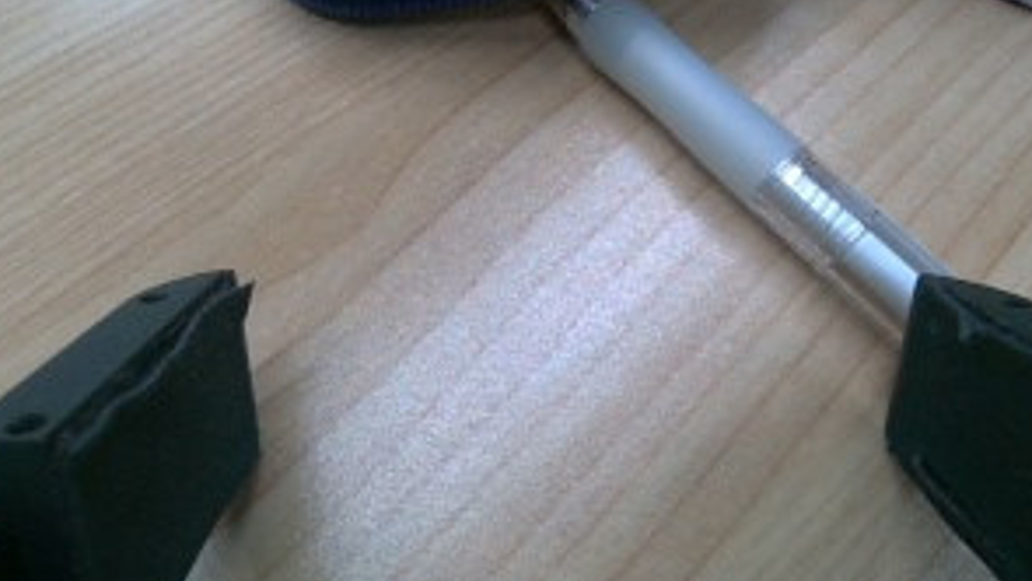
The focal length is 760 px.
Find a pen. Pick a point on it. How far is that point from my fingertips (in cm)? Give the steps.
Where the fingertips would meet: at (589, 376), depth ≈ 11.4 cm
Pen: at (830, 225), depth ≈ 10.4 cm
Ahead = object depth - fingertip depth = 10.4 - 11.4 = -1.0 cm
Right of the fingertips ≈ 3.3 cm
Down from the fingertips ≈ -2.1 cm
Total distance = √(ahead² + right² + down²) = √((-1.0)² + 3.3² + (-2.1)²) = 4.0 cm
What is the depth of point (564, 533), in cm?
9.5
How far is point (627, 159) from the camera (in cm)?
11.9
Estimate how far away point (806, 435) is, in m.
0.101
